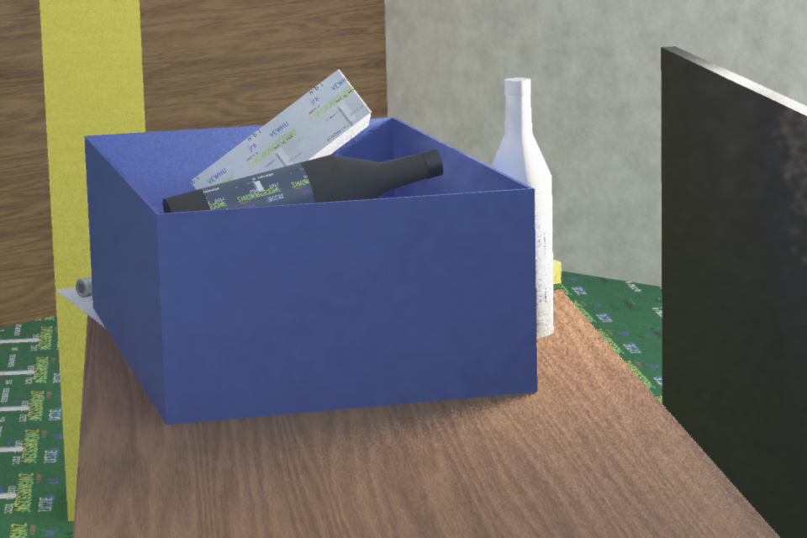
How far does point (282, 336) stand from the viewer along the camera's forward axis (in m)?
2.483

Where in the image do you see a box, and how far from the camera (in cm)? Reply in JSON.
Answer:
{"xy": [295, 134], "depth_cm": 269.7}

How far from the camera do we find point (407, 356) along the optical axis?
252.1cm

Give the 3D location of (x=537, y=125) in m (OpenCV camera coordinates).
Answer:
(0.354, -0.379, 6.341)

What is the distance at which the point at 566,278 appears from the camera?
626.2cm

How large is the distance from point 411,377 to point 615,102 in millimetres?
3694

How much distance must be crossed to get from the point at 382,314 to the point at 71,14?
1.751 metres

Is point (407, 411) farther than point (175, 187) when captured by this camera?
No

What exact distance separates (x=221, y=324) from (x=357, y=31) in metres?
4.201

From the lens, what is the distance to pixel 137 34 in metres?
4.117

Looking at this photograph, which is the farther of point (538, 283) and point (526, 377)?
point (538, 283)

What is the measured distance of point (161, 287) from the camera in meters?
2.442

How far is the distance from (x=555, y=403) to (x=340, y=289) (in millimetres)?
256

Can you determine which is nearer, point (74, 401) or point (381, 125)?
point (381, 125)

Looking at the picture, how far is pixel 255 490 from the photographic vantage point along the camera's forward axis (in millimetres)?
2234

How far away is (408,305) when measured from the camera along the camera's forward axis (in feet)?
8.239

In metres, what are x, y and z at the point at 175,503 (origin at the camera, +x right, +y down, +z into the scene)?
(-0.209, 0.215, 2.201)

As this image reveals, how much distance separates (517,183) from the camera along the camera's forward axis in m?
2.566
